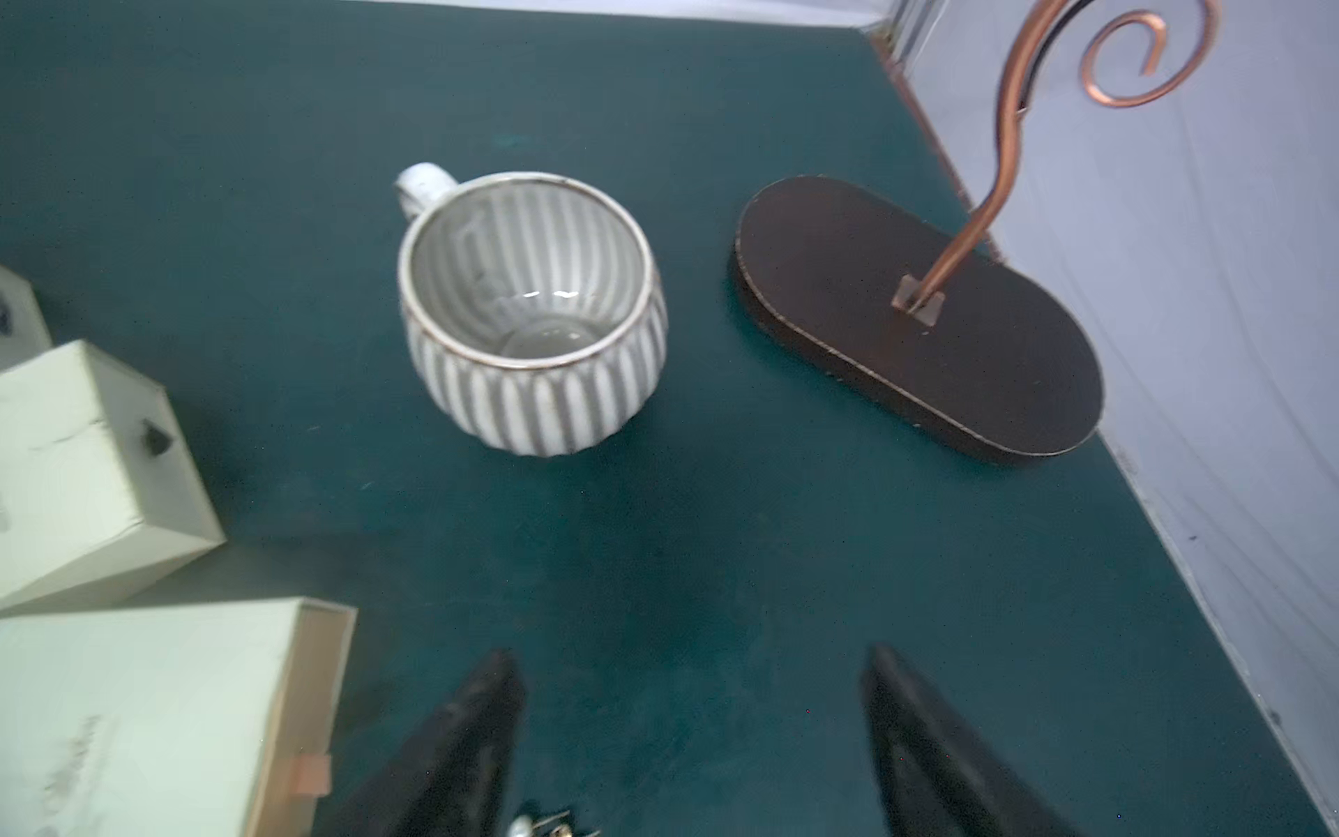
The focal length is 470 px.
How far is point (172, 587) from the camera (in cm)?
18.0
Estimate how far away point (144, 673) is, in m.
0.140
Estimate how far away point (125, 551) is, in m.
0.158
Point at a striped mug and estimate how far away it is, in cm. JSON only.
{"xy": [531, 312], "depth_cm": 23.0}
